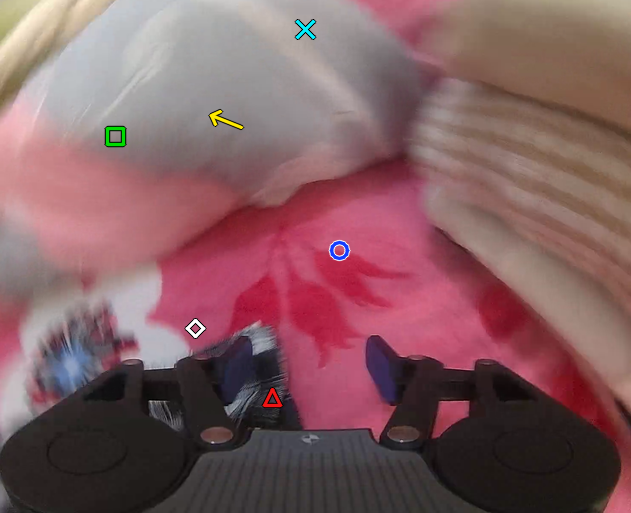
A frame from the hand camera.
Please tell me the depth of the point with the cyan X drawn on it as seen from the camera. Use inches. 7.9 inches.
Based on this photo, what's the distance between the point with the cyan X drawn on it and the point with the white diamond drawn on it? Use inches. 9.4 inches.
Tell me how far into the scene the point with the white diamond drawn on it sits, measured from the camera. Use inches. 8.4 inches.
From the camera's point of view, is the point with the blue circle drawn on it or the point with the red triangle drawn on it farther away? The point with the blue circle drawn on it.
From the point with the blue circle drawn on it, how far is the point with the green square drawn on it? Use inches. 7.6 inches.
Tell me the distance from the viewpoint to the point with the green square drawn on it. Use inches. 7.3 inches.
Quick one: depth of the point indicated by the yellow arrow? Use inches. 8.2 inches.
